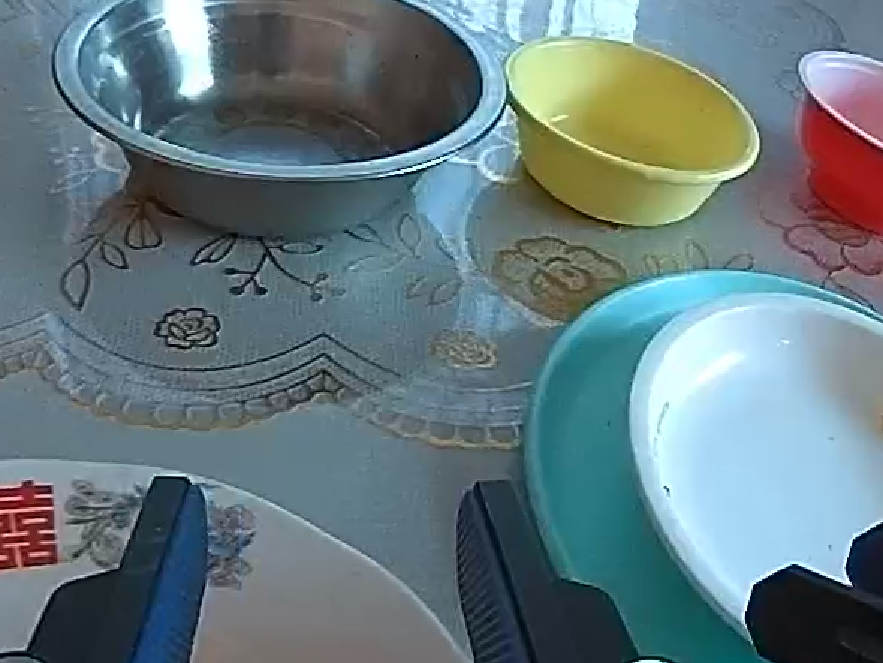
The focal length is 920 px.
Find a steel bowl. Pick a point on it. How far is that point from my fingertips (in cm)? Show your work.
Where the fingertips would meet: at (324, 499), depth ≈ 13.1 cm
Steel bowl: at (280, 93), depth ≈ 40.7 cm
Forward = object depth - fingertip depth = 40.7 - 13.1 = 27.6 cm
Right of the fingertips ≈ -2.0 cm
Down from the fingertips ≈ -11.0 cm
Straight-line distance = sqrt(forward^2 + right^2 + down^2) = sqrt(27.6^2 + (-2.0)^2 + (-11.0)^2) = 29.8 cm
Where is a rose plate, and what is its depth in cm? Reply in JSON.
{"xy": [799, 430], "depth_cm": 27.4}
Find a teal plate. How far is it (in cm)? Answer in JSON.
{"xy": [572, 430], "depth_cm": 26.8}
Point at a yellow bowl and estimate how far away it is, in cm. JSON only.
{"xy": [633, 129], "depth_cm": 41.9}
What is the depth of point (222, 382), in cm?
28.7
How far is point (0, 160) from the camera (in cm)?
36.9
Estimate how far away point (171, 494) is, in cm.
11.4
